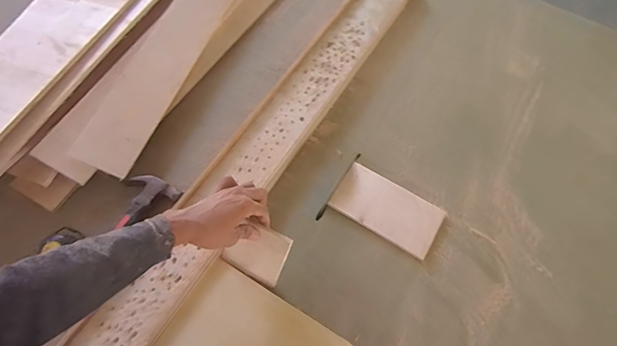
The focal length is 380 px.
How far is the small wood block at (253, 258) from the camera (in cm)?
59.7
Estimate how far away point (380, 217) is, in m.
0.676
